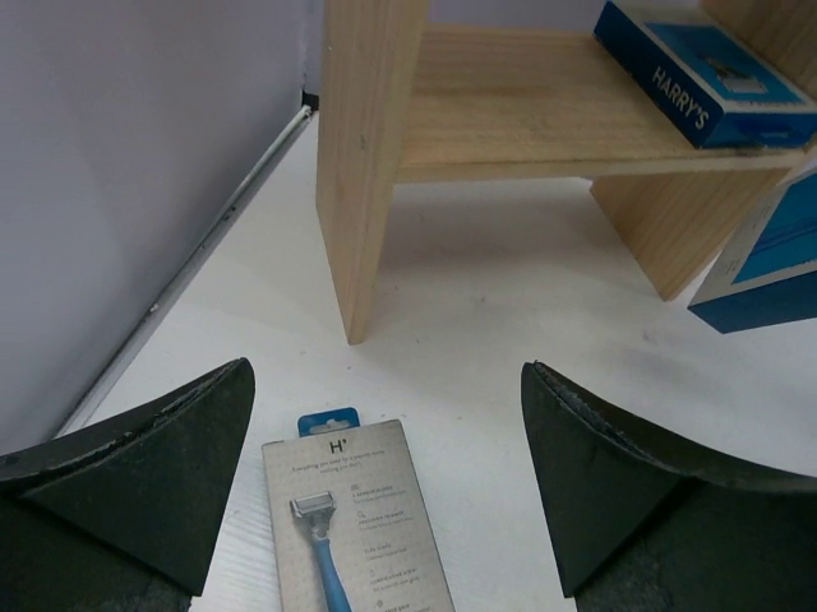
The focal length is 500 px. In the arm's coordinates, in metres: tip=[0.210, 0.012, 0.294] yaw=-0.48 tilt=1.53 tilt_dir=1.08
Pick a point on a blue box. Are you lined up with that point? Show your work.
Blue box: at (716, 89)
Where the gripper would land if lowered vertically: (341, 548)
Offset right in the image ≈ 0.257 m
Offset up in the image ≈ 0.304 m
Image right, in the arm's axes = (cos(yaw), sin(yaw)) = (cos(-0.48), sin(-0.48)) = (0.887, -0.462)
Image up, in the arm's axes = (-sin(yaw), cos(yaw)) = (0.462, 0.887)
Move = offset right × image right + offset up × image up = 0.257 × (0.887, -0.462) + 0.304 × (0.462, 0.887) = (0.368, 0.151) m
Target = tip + move = (0.210, 0.012) + (0.368, 0.151) = (0.578, 0.163) m
Length of the move = √(0.368² + 0.151²) = 0.398 m
Lined up (within 0.02 m)? 0.398 ≥ 0.02, so no
